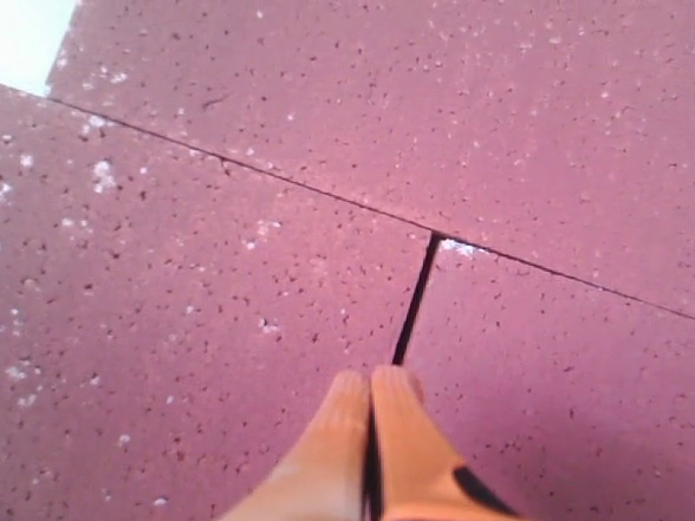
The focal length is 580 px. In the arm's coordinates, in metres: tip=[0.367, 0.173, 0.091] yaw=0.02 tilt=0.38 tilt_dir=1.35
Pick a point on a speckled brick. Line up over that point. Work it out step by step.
Speckled brick: at (597, 406)
Where the gripper would land: (352, 364)
Gap right in the image: about 0.080 m
Gap up in the image: about -0.015 m
Image right, in the arm's axes = (cos(yaw), sin(yaw)) = (cos(0.02), sin(0.02)) = (1.000, 0.020)
Image up, in the arm's axes = (-sin(yaw), cos(yaw)) = (-0.020, 1.000)
Move = gap right * image right + gap up * image up = 0.080 * (1.000, 0.020) + (-0.015) * (-0.020, 1.000) = (0.080, -0.013) m
Target = tip + move = (0.367, 0.173) + (0.080, -0.013) = (0.447, 0.160) m
Distance to move = sqrt(0.080^2 + (-0.013)^2) = 0.081 m
Already lined up (within 0.02 m)? 0.081 >= 0.02, so no
